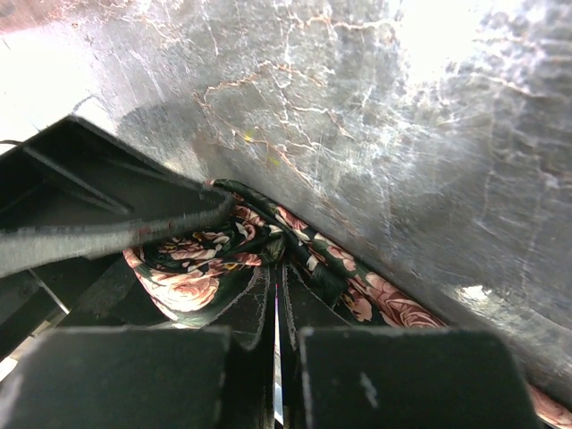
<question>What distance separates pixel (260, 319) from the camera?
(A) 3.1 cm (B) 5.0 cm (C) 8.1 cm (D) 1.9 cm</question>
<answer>(C) 8.1 cm</answer>
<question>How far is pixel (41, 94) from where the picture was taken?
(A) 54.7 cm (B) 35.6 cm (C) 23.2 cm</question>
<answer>(B) 35.6 cm</answer>
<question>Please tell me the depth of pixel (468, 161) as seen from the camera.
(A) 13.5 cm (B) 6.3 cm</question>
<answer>(B) 6.3 cm</answer>
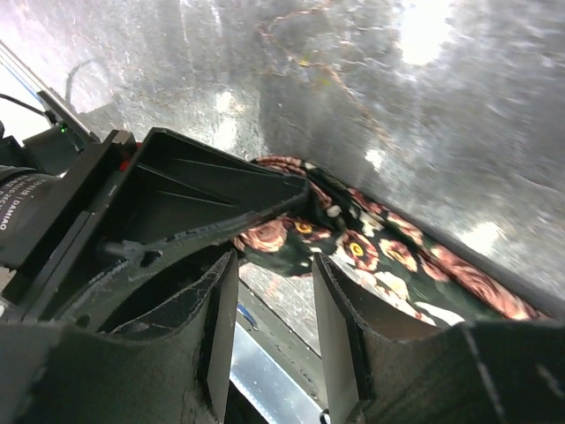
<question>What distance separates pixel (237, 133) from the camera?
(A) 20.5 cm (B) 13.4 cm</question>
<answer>(A) 20.5 cm</answer>
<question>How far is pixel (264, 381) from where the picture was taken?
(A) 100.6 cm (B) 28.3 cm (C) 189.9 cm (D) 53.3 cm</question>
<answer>(D) 53.3 cm</answer>
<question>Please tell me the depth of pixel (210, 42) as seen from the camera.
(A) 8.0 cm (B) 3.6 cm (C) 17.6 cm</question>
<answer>(C) 17.6 cm</answer>
